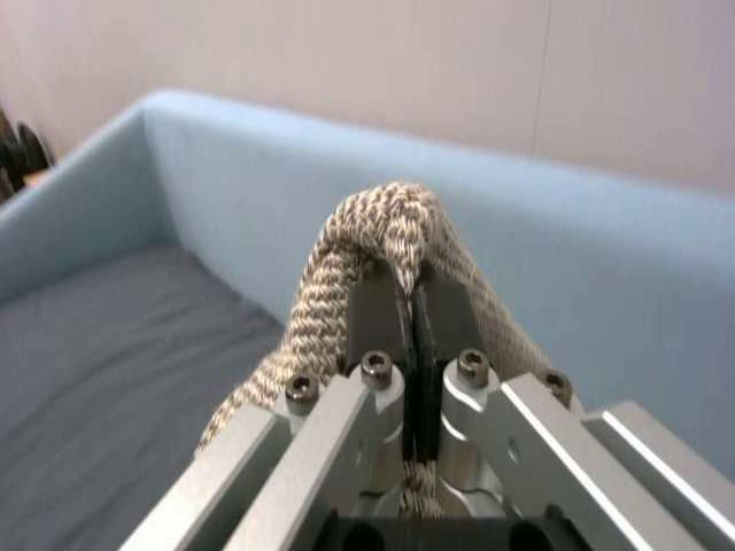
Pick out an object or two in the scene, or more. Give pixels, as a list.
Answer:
- knit fabric (384, 224)

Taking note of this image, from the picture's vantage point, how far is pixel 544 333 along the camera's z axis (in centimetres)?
49.1

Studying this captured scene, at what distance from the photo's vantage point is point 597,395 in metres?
0.463
